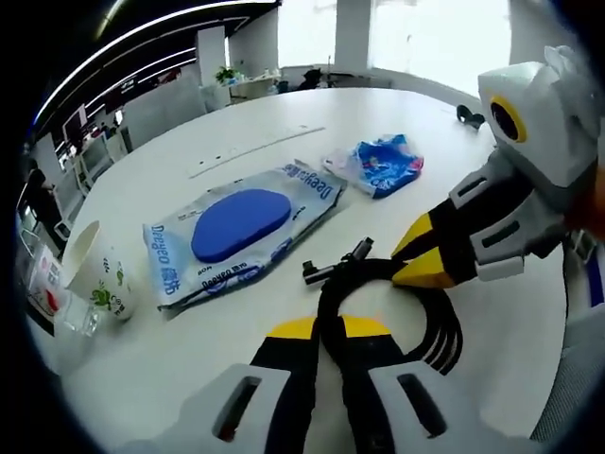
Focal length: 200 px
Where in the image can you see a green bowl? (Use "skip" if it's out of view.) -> skip
Where in the image can you see the tabletop? (Use "skip" if it's out of view.) -> (235,123)
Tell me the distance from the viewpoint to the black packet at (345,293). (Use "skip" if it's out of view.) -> skip
